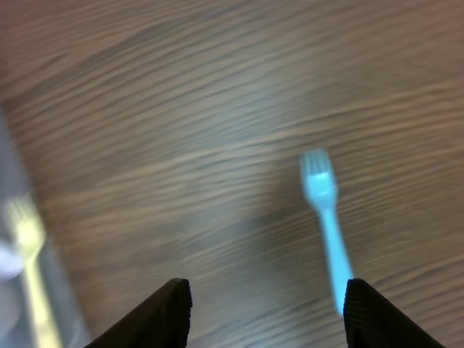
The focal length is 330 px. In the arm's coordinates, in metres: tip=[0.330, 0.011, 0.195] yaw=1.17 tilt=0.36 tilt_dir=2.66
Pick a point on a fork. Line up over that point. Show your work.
Fork: pixel (316, 168)
Going straight down, the gripper lands at: (255, 201)
Offset right in the image ≈ 0.056 m
Offset up in the image ≈ 0.030 m
Image right, in the arm's axes = (cos(yaw), sin(yaw)) = (cos(1.17), sin(1.17)) = (0.390, 0.921)
Image up, in the arm's axes = (-sin(yaw), cos(yaw)) = (-0.921, 0.390)
Move = offset right * image right + offset up * image up = 0.056 * (0.390, 0.921) + 0.030 * (-0.921, 0.390) = (-0.006, 0.063) m
Target = tip + move = (0.330, 0.011) + (-0.006, 0.063) = (0.324, 0.074) m
Length of the move = sqrt((-0.006)^2 + 0.063^2) = 0.063 m
Lined up already (within 0.02 m)? 0.063 >= 0.02, so no
